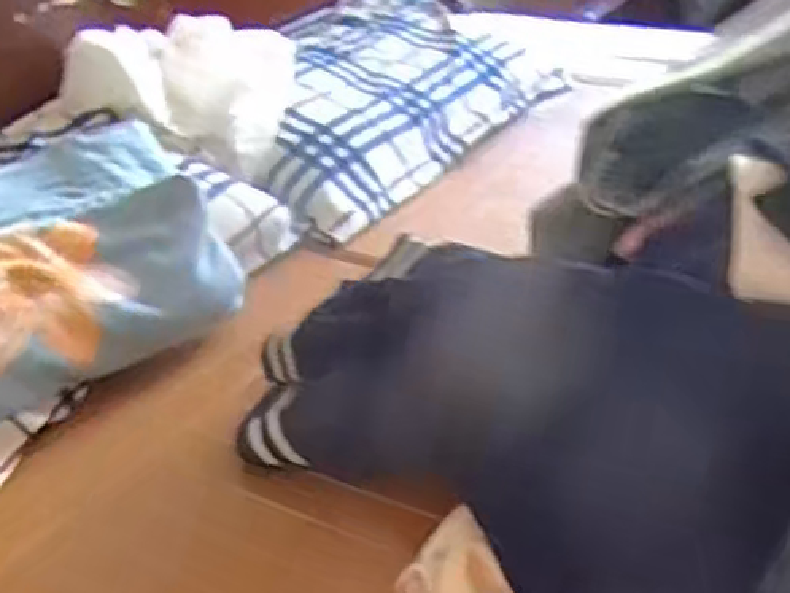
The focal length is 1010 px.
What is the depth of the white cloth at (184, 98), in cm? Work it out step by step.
Edge pixels: (63, 52), (285, 110)
Physical size ≈ 28.1 cm
Size in pixels = √((285 − 63)² + (110 − 52)²) = 229 px
Depth = focal length × physical size ÷ size in pixels = 1010 × 28.1 ÷ 229 = 123.9 cm
